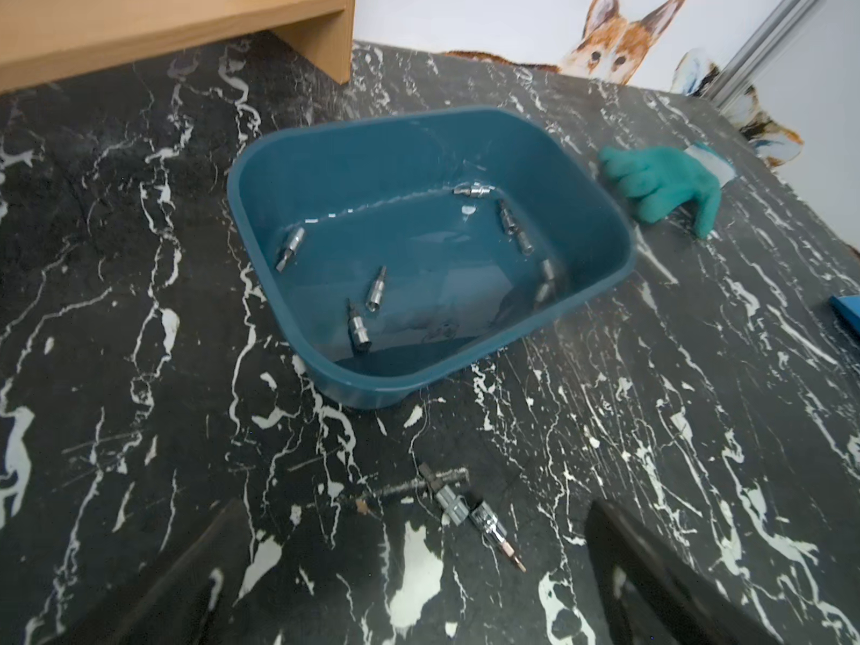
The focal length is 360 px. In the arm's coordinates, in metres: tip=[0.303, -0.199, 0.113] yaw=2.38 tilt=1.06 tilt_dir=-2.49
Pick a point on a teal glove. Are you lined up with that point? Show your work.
Teal glove: at (662, 176)
Going straight down, the gripper lands at: (365, 539)
Gap right in the image ≈ 0.300 m
Gap up in the image ≈ 0.325 m
Image right, in the arm's axes = (cos(yaw), sin(yaw)) = (cos(2.38), sin(2.38)) = (-0.724, 0.690)
Image up, in the arm's axes = (-sin(yaw), cos(yaw)) = (-0.690, -0.724)
Move = gap right × image right + gap up × image up = 0.300 × (-0.724, 0.690) + 0.325 × (-0.690, -0.724) = (-0.441, -0.028) m
Target = tip + move = (0.303, -0.199) + (-0.441, -0.028) = (-0.138, -0.227) m
Length of the move = √((-0.441)² + (-0.028)²) = 0.442 m
Lined up (within 0.02 m)? 0.442 ≥ 0.02, so no
